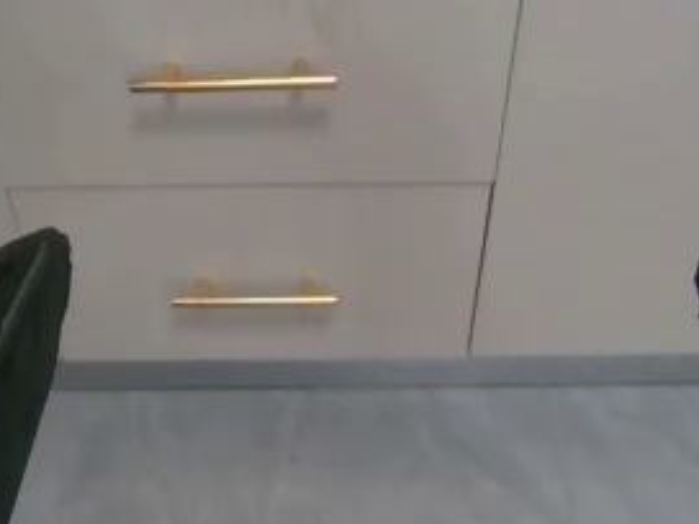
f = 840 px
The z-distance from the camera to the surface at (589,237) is 31.1 in.
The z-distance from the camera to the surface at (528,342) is 35.3 in.
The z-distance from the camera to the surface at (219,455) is 33.7 in.
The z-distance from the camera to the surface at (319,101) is 26.1 in.
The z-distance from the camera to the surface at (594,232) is 31.0 in.
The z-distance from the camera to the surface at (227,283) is 31.7 in.
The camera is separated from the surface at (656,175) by 29.2 in.
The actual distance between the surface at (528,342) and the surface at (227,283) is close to 12.9 in.
